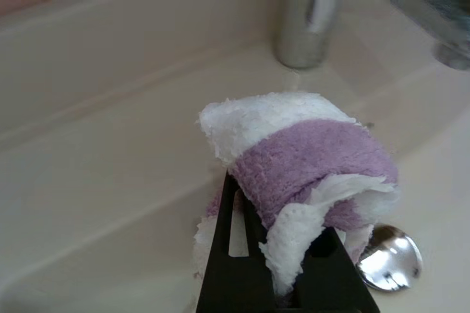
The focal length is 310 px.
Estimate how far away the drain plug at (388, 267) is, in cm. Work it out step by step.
Actual size ≈ 6.6 cm
Opposite edges: (378, 290), (405, 233)
Size in pixels = √((405 - 378)² + (290 - 233)²) = 63 px
Distance from the camera = focal length × actual size / size in pixels = 310 × 6.6 / 63 = 32.5 cm
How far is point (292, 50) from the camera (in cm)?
29.7
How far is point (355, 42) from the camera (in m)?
0.316
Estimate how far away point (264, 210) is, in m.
0.085
